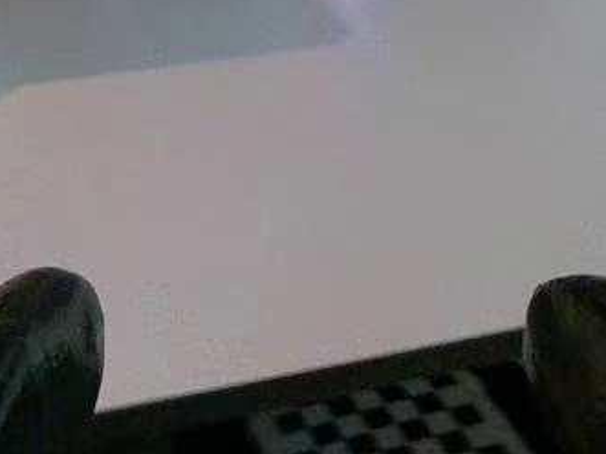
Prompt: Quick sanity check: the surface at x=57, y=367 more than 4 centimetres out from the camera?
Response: Yes

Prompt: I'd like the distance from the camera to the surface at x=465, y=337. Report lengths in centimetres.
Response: 25.6 centimetres

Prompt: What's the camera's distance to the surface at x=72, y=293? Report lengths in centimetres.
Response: 9.2 centimetres

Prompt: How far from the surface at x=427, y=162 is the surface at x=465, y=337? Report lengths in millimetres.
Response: 118 millimetres

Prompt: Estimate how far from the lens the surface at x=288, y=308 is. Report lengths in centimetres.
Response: 26.7 centimetres

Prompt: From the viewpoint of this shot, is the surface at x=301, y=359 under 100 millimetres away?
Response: No

